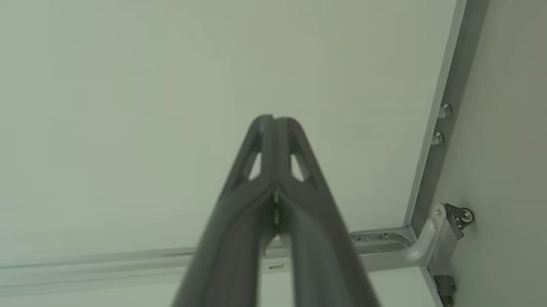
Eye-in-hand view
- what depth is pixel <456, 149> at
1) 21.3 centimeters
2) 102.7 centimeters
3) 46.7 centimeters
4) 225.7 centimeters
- 2) 102.7 centimeters
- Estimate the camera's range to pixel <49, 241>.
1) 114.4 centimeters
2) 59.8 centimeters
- 1) 114.4 centimeters
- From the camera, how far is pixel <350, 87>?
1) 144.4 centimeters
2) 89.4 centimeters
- 2) 89.4 centimeters
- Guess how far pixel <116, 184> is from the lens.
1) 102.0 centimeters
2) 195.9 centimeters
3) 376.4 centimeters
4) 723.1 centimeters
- 1) 102.0 centimeters
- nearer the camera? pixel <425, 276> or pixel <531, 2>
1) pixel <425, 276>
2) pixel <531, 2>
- 2) pixel <531, 2>
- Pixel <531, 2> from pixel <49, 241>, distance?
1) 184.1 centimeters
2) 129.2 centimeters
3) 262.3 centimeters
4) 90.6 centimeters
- 2) 129.2 centimeters
